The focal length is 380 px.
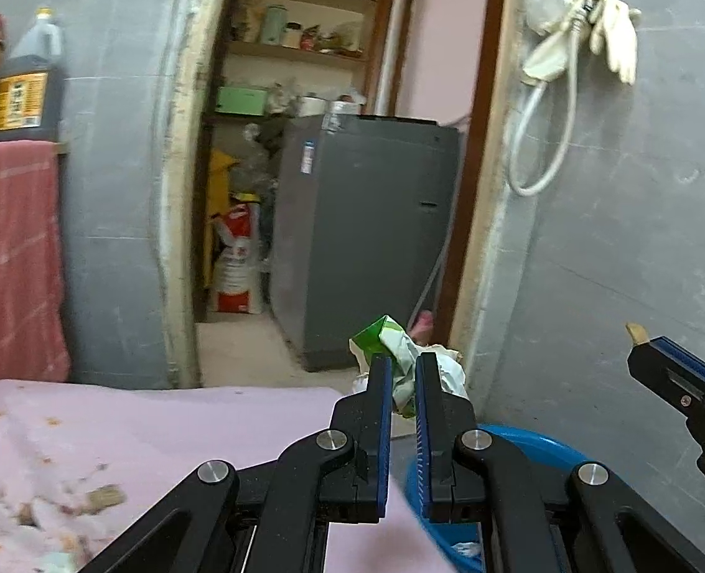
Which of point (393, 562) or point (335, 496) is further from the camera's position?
point (393, 562)

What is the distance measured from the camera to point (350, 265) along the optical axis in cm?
120.8

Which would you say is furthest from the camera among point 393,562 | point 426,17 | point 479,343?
point 426,17

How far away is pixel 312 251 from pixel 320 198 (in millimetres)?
161

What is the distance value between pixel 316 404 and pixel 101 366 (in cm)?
59.4

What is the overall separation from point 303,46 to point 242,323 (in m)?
1.417

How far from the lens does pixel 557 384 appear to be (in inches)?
32.02

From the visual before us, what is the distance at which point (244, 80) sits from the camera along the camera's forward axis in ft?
5.548

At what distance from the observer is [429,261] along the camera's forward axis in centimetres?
131.2

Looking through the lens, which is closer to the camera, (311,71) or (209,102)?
(209,102)

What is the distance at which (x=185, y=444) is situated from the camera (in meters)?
0.288

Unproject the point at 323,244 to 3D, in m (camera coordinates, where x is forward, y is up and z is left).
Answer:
(1.149, 0.127, 0.087)

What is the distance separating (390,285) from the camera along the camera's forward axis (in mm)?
1290

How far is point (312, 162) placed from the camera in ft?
3.631

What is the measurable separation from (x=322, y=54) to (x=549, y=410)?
6.215 feet

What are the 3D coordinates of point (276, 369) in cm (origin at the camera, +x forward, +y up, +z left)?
(131.2, -29.1, 27.1)

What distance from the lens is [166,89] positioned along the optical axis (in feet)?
1.842
